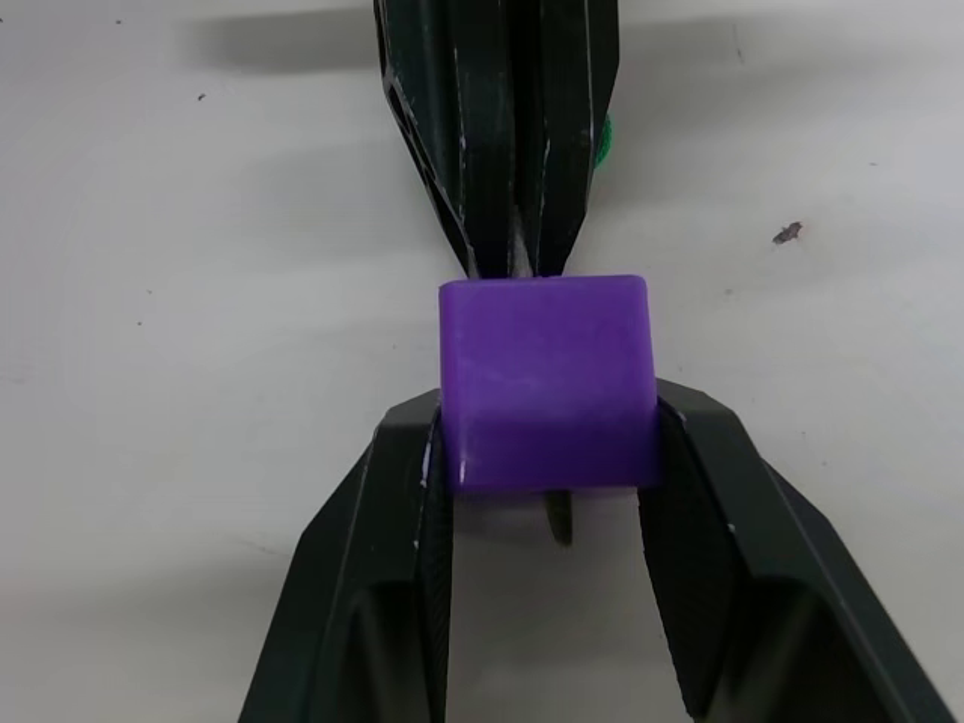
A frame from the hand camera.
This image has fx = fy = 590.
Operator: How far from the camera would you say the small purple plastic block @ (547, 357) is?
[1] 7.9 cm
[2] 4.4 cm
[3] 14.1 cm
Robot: 1
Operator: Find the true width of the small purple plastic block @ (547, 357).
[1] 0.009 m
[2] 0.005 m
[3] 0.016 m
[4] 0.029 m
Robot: 4
